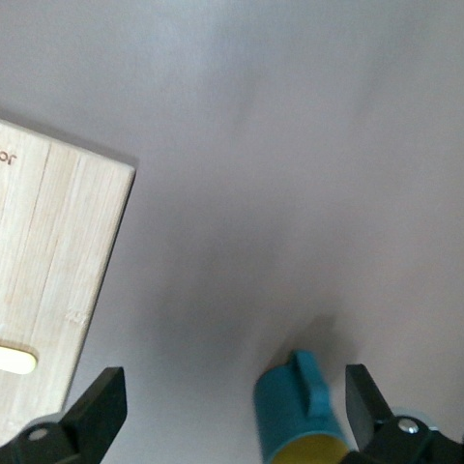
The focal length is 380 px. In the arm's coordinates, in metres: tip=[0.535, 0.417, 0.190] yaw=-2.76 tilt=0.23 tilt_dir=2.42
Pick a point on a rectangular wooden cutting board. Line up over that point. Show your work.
Rectangular wooden cutting board: at (39, 202)
Where the gripper would land: (225, 234)
Gap right in the image: about -0.146 m
Gap up in the image: about 0.041 m
Image right, in the arm's axes = (cos(yaw), sin(yaw)) = (cos(-2.76), sin(-2.76)) = (-0.928, -0.372)
Image up, in the arm's axes = (-sin(yaw), cos(yaw)) = (0.372, -0.928)
Move = gap right * image right + gap up * image up = -0.146 * (-0.928, -0.372) + 0.041 * (0.372, -0.928) = (0.151, 0.016) m
Target = tip + move = (0.535, 0.417) + (0.151, 0.016) = (0.686, 0.433) m
Length of the move = sqrt(0.151^2 + 0.016^2) = 0.152 m
Lined up already (within 0.02 m)? 0.152 >= 0.02, so no
